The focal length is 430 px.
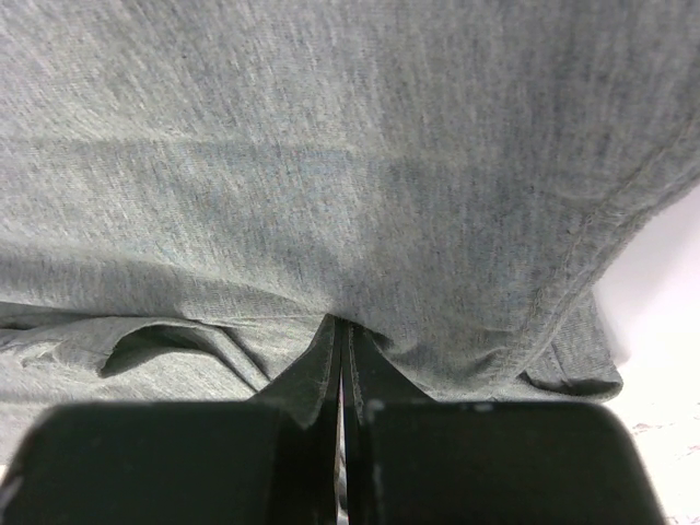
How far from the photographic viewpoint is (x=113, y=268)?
0.146 metres

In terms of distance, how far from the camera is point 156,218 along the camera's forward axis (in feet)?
0.403

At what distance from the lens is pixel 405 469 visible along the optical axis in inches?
1.21

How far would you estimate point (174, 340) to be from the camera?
16.6 centimetres

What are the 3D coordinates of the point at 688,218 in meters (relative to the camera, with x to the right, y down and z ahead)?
(0.086, -0.011, 0.107)

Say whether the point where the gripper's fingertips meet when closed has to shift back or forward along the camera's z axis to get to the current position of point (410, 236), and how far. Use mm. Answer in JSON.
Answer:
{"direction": "back", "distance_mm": 32}

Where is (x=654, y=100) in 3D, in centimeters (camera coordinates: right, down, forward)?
(6.3, -3.3, 8.7)

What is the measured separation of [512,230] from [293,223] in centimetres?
5.9

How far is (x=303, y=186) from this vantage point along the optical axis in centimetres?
11.4

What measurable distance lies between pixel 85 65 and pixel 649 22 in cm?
11.8

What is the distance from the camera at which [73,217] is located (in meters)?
0.127

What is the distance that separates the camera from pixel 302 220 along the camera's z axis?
119 mm

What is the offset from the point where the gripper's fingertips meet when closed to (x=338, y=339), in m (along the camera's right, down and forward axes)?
(-0.001, 0.000, -0.030)

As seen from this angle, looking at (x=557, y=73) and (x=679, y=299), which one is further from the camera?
(x=679, y=299)

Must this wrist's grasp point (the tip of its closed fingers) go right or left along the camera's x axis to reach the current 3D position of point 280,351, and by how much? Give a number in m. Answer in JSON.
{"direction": "left", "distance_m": 0.024}

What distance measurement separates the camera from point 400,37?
87 mm

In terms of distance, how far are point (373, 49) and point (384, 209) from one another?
0.039 meters

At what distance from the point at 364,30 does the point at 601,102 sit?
52mm

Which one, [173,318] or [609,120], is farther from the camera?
[173,318]

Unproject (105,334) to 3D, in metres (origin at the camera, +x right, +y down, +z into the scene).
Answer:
(-0.091, 0.027, 0.160)

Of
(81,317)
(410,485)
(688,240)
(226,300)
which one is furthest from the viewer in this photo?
(81,317)

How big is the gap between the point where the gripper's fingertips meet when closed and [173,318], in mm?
61

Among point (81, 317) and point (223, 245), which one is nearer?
point (223, 245)

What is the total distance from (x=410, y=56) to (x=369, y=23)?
1.1cm

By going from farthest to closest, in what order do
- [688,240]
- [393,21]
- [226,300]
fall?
[226,300] → [688,240] → [393,21]

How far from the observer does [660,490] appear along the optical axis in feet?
0.644

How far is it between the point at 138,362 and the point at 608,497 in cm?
17.0
